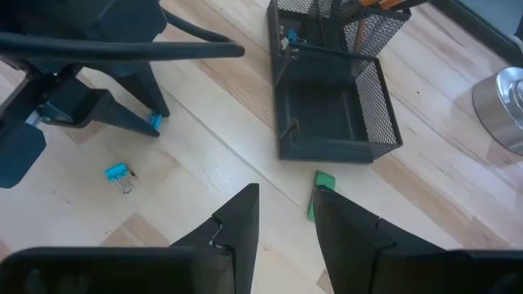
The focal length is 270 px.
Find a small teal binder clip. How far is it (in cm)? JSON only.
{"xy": [117, 172], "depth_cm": 21.5}
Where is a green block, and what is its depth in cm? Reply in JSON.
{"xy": [324, 179], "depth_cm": 26.1}
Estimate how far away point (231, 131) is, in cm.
26.1
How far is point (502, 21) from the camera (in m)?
0.453
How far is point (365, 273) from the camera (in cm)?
6.4
